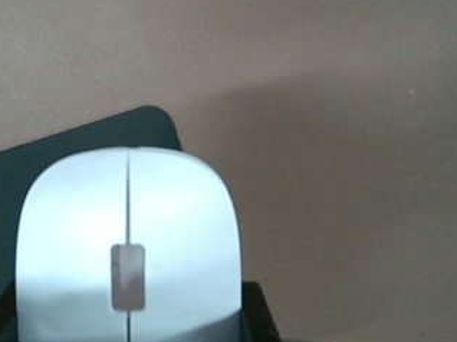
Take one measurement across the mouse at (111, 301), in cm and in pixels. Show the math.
Real size ~ 5.6 cm
Opposite edges: (16, 302), (240, 300)
Size in the image = sqrt((240 - 16)**2 + (302 - 300)**2) = 224 px
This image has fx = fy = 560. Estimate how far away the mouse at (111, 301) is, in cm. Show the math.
Depth = focal length * real size / size in the image = 560 * 5.6 / 224 = 14.0 cm
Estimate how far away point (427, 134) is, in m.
0.233
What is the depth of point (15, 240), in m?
0.254
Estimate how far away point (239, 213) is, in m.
0.244
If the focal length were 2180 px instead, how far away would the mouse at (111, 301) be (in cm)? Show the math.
Depth = focal length * real size / size in the image = 2180 * 5.6 / 224 = 54.5 cm
